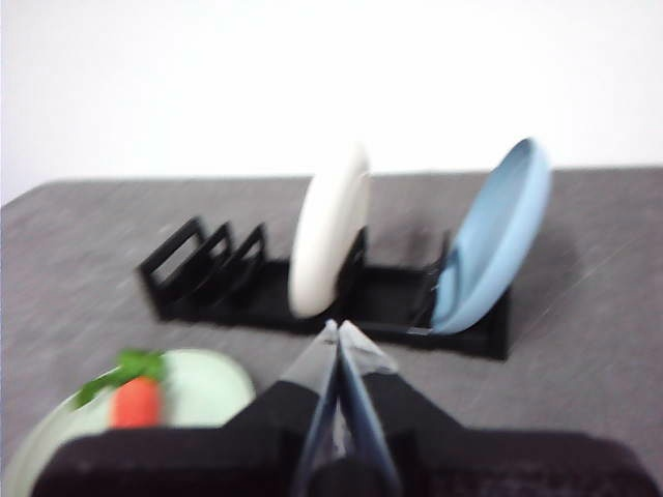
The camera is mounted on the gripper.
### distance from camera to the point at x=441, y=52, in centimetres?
70

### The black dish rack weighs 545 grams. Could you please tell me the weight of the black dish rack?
545 grams

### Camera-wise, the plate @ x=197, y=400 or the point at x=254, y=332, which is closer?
plate @ x=197, y=400

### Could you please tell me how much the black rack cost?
I'm afraid the photo doesn't show what the rack cost.

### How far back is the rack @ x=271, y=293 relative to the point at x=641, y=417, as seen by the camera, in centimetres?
19

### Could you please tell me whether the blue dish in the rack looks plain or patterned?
Plain, with no visible pattern

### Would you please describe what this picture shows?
A gripper points toward a black rack holding a white dish and a blue dish on a grey surface, with an orange-red object with a green top on a pale plate at the left.

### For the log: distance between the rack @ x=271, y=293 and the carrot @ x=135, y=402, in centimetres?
20

